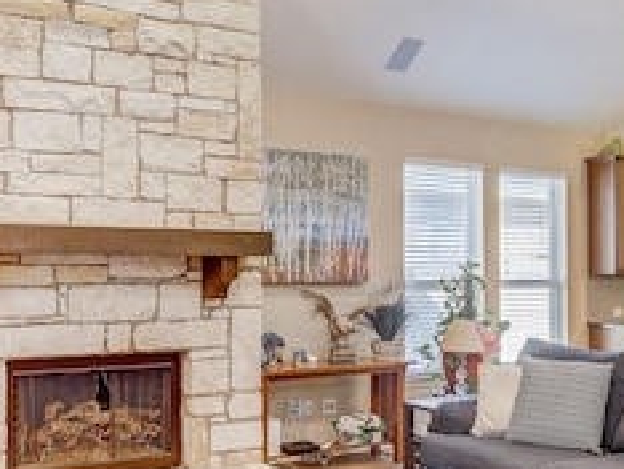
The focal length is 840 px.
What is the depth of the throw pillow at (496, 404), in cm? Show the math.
Edge pixels: (502, 363), (492, 435)
Real span ≈ 39.8 cm
Span in pixels = √((502 − 492)² + (435 − 363)²) = 73 px
Depth = focal length × real span / span in pixels = 840 × 39.8 / 73 = 458.0 cm
